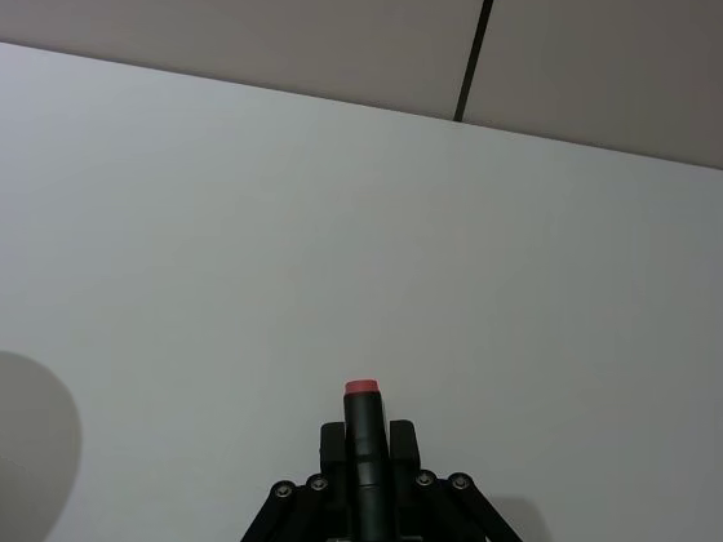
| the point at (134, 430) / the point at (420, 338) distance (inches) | 5 |
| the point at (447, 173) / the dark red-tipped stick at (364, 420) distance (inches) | 6 |
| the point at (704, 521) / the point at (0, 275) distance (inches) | 12 |
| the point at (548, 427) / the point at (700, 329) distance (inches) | 3 |
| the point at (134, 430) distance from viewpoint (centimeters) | 19 |
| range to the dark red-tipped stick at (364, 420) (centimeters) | 16 |
